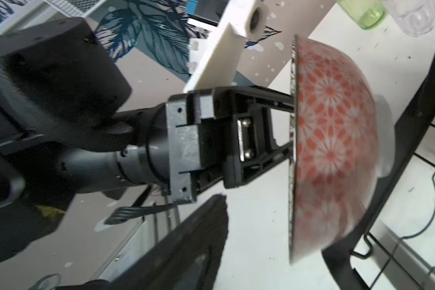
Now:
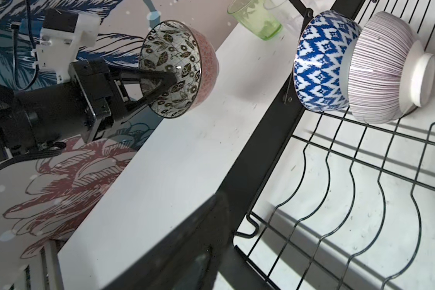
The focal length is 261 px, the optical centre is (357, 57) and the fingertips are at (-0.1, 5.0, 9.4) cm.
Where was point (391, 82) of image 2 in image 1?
out of view
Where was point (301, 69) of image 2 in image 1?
out of view
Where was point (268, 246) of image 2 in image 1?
[394, 286]
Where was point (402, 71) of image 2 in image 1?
out of view
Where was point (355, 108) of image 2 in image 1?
out of view
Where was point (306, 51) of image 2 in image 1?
out of view
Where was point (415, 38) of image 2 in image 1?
out of view
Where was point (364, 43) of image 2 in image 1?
out of view
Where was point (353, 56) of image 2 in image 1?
out of view
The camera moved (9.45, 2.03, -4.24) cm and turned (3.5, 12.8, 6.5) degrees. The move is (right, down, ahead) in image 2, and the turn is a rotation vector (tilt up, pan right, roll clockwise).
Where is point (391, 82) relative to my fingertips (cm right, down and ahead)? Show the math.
In image 1: out of view, so can't triangulate
Depth ~ 23.0 cm
Right of the camera = (x - centre x) * depth / focal length = (391 - 357) * 23.0 / 261 = 3.0 cm
Down from the camera = (y - centre y) * depth / focal length = (82 - 57) * 23.0 / 261 = 2.2 cm
From the fingertips = (right, down, depth) - fingertips = (3.0, 2.2, 23.0) - (-0.1, 5.0, 9.4) = (3.1, -2.8, 13.6) cm
Would the fingertips close on that exact spot? no
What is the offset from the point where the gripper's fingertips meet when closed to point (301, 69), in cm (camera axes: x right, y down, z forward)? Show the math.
In image 1: out of view, so can't triangulate
Depth ~ 27.0 cm
Right of the camera = (x - centre x) * depth / focal length = (301 - 357) * 27.0 / 261 = -5.8 cm
Down from the camera = (y - centre y) * depth / focal length = (69 - 57) * 27.0 / 261 = 1.2 cm
From the fingertips = (right, down, depth) - fingertips = (-5.8, 1.2, 27.0) - (-0.1, 5.0, 9.4) = (-5.7, -3.8, 17.6) cm
Would the fingertips close on that exact spot? no
